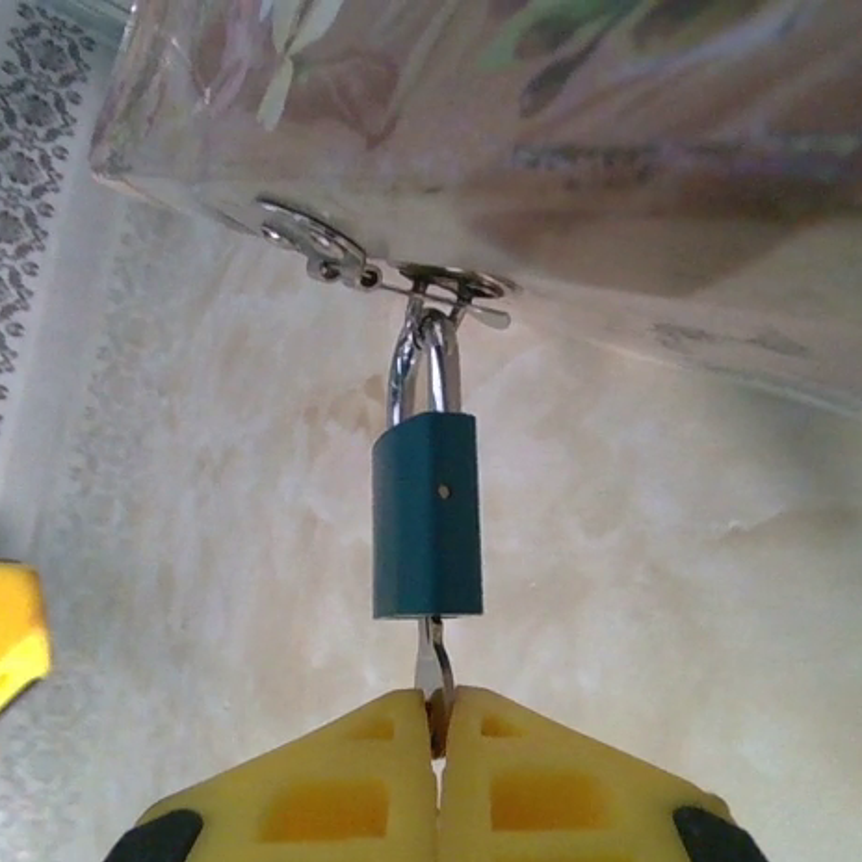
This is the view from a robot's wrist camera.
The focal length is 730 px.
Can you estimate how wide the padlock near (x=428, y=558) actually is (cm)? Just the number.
1.3
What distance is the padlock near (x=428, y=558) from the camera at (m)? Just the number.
0.085
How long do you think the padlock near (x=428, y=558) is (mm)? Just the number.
39
